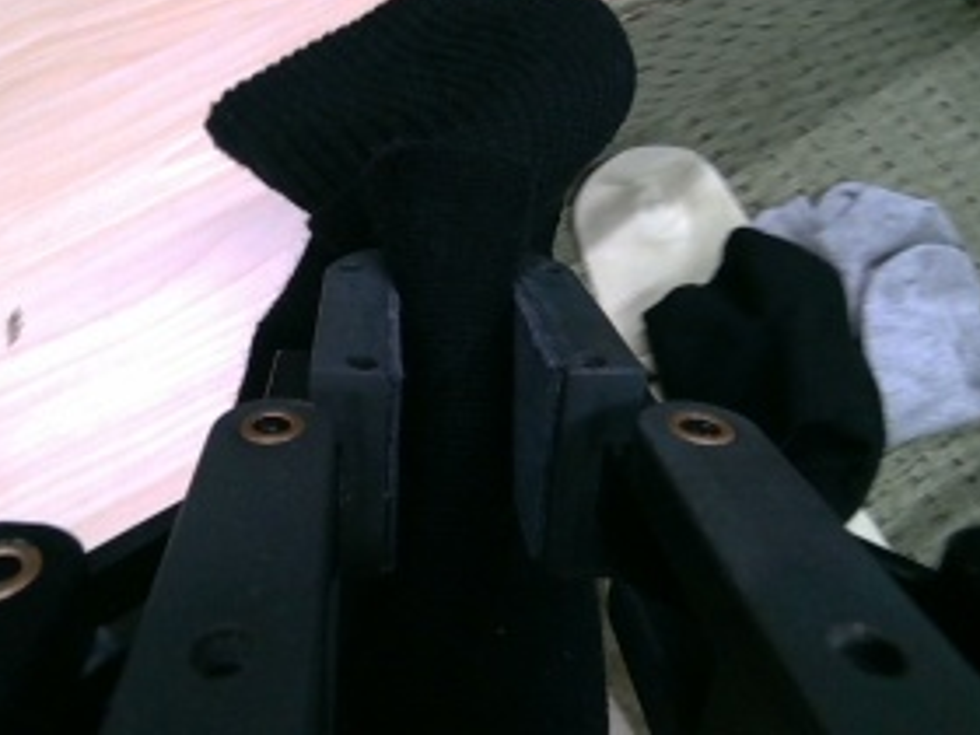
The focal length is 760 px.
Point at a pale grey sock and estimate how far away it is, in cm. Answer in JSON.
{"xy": [960, 369], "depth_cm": 31.9}
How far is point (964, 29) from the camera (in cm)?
40.5
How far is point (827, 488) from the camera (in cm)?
29.4
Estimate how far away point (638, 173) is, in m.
0.35
